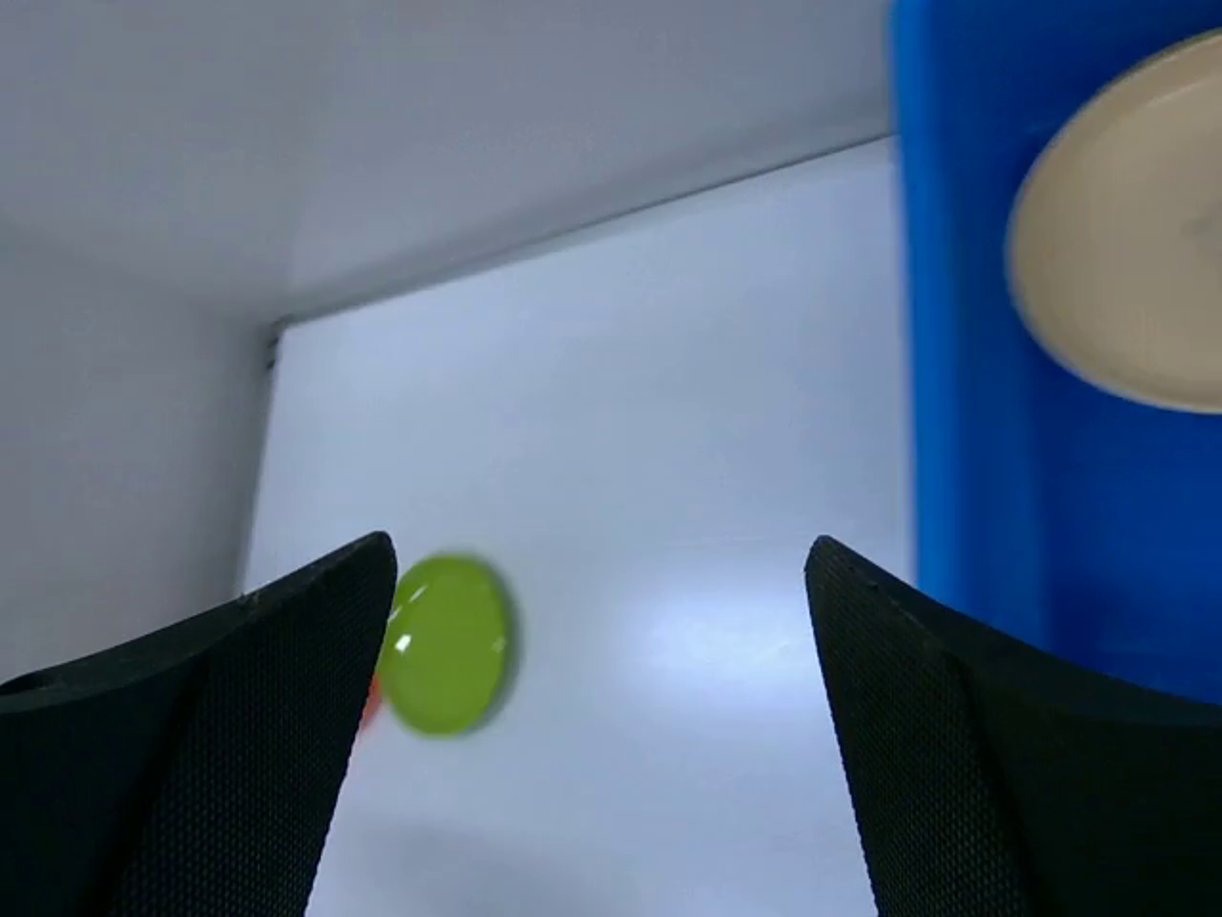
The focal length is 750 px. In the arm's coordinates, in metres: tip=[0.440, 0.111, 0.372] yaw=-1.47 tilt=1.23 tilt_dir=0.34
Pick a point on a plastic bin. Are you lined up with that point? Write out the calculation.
Plastic bin: at (1072, 497)
Going straight down, the gripper lands at: (958, 630)
Error right in the picture ≈ 0.068 m
Error up in the picture ≈ 0.069 m
Picture right, in the arm's axes = (cos(yaw), sin(yaw)) = (cos(-1.47), sin(-1.47)) = (0.101, -0.995)
Picture up, in the arm's axes = (-sin(yaw), cos(yaw)) = (0.995, 0.101)
Move = error right · picture right + error up · picture up = 0.068 · (0.101, -0.995) + 0.069 · (0.995, 0.101) = (0.076, -0.061) m
New position = tip + move = (0.440, 0.111) + (0.076, -0.061) = (0.516, 0.050) m
Distance to move = √(0.076² + (-0.061)²) = 0.097 m
Lined up (within 0.02 m)? 0.097 ≥ 0.02, so no
